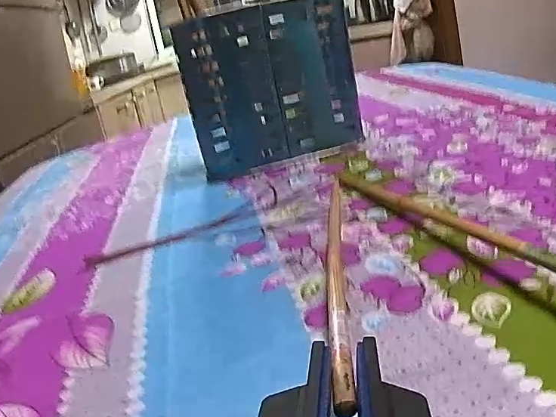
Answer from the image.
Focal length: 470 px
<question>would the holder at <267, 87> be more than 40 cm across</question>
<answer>No.</answer>
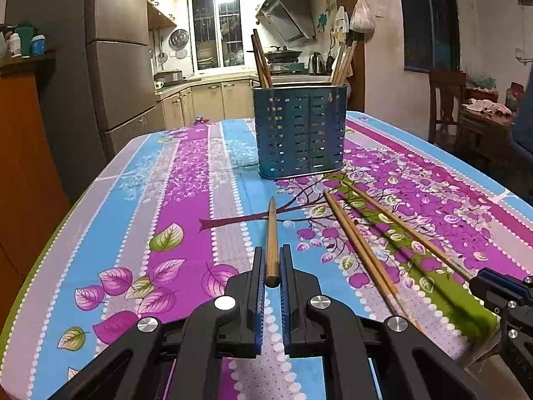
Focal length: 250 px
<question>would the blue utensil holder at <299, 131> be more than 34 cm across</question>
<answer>No.</answer>
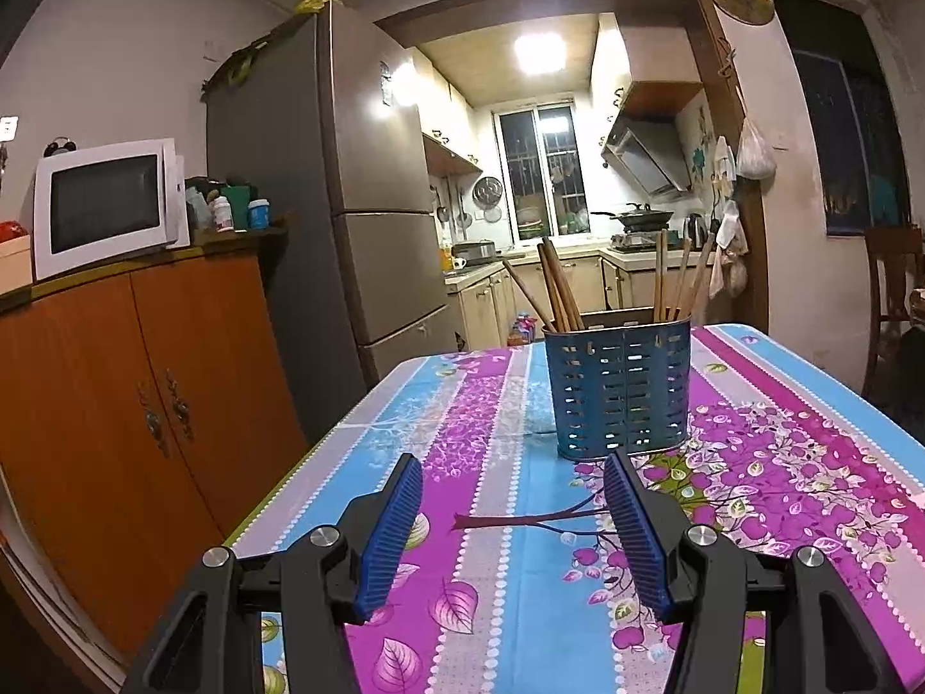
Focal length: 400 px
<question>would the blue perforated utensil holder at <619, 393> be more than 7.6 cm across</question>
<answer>Yes.</answer>
